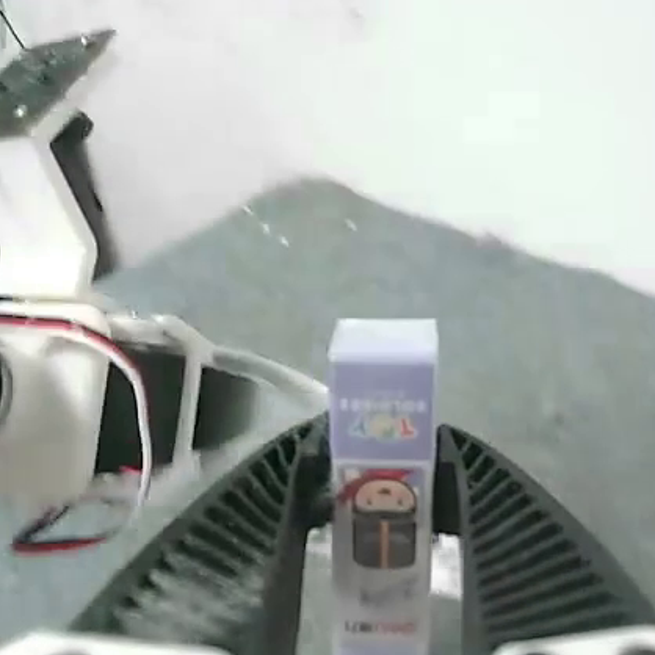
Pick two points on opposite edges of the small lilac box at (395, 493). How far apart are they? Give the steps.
True size ≈ 1.7 cm
Edge pixels: (332, 493), (431, 493)
Apparent size = 431 - 332 = 99 px
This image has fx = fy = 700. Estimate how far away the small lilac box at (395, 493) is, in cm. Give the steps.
Depth = focal length × true size / apparent size = 700 × 1.7 / 99 = 12.0 cm
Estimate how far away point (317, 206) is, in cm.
69.9
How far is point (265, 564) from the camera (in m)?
0.09
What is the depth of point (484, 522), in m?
0.10
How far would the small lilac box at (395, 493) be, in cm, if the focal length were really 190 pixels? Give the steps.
Depth = focal length × true size / apparent size = 190 × 1.7 / 99 = 3.3 cm
